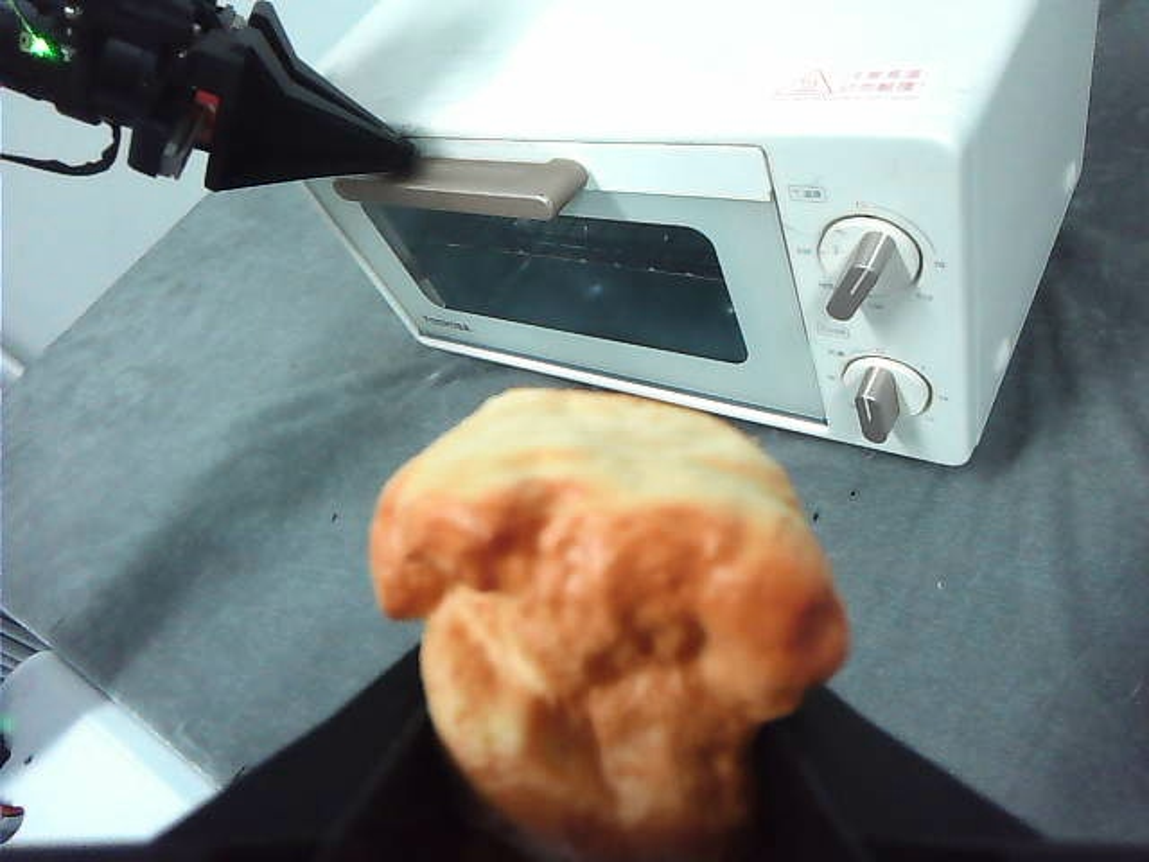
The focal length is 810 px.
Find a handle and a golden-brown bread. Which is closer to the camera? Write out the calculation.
Handle: at (467, 184), depth ≈ 34.6 cm
Golden-brown bread: at (609, 609), depth ≈ 7.7 cm
Depths: 7.7 < 34.6
Closer: golden-brown bread
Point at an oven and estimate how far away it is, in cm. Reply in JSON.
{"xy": [754, 232], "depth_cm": 31.1}
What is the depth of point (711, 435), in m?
0.102
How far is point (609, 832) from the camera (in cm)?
8.1
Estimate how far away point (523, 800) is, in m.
0.080
